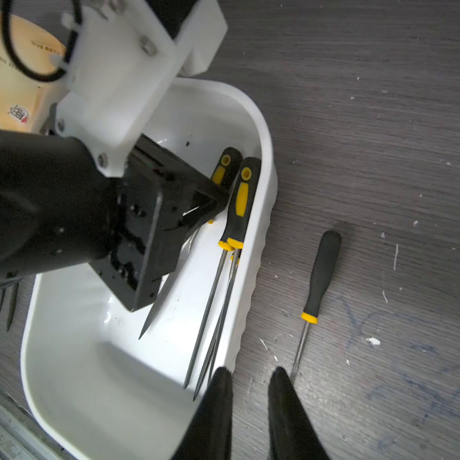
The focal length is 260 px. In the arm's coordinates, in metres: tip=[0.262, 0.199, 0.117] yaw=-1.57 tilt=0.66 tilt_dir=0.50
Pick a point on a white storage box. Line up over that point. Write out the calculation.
White storage box: at (108, 400)
Going straight down, the gripper lands at: (304, 321)
Offset right in the picture ≈ -0.159 m
Offset up in the picture ≈ -0.068 m
Picture right, in the arm's axes = (cos(yaw), sin(yaw)) = (cos(-1.57), sin(-1.57)) = (0.001, -1.000)
Picture up, in the arm's axes = (-sin(yaw), cos(yaw)) = (1.000, 0.001)
Move = offset right * picture right + offset up * picture up = -0.159 * (0.001, -1.000) + (-0.068) * (1.000, 0.001) = (-0.068, 0.159) m
New position = tip + move = (0.262, 0.199) + (-0.068, 0.159) = (0.194, 0.358) m
Length of the move = sqrt((-0.068)^2 + 0.159^2) = 0.173 m
Lined up before the move (within 0.02 m)? 0.173 >= 0.02, so no
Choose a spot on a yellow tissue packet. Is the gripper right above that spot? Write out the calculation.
Yellow tissue packet: at (9, 98)
Going straight down, the gripper lands at: (304, 321)
Offset right in the picture ≈ -0.279 m
Offset up in the picture ≈ 0.188 m
Picture right, in the arm's axes = (cos(yaw), sin(yaw)) = (cos(-1.57), sin(-1.57)) = (0.001, -1.000)
Picture up, in the arm's axes = (-sin(yaw), cos(yaw)) = (1.000, 0.001)
Move = offset right * picture right + offset up * picture up = -0.279 * (0.001, -1.000) + 0.188 * (1.000, 0.001) = (0.188, 0.279) m
New position = tip + move = (0.262, 0.199) + (0.188, 0.279) = (0.450, 0.478) m
Length of the move = sqrt(0.188^2 + 0.279^2) = 0.336 m
Lined up (within 0.02 m)? 0.336 >= 0.02, so no
